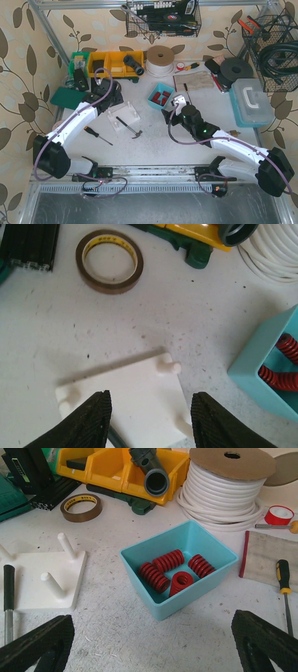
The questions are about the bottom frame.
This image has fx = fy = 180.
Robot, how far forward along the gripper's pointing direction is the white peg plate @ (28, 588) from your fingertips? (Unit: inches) Around 7 inches
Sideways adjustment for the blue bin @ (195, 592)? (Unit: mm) Right by 65 millimetres
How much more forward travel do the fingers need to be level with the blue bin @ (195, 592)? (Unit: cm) Around 14 centimetres
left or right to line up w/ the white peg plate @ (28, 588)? Left
